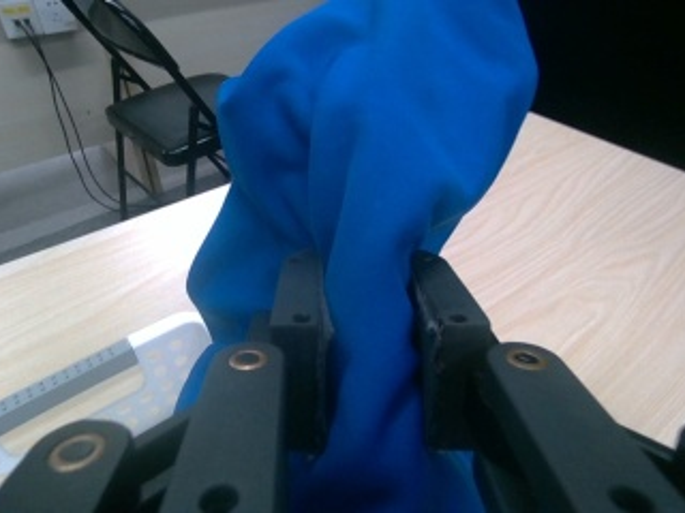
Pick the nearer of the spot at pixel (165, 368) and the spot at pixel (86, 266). the spot at pixel (165, 368)
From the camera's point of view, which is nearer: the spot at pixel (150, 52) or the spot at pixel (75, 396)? the spot at pixel (75, 396)
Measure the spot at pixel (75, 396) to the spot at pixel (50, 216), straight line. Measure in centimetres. 148.7 centimetres
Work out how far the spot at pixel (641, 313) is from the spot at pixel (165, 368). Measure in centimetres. 38.8 centimetres
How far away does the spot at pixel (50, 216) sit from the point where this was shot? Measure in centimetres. 149.2 centimetres
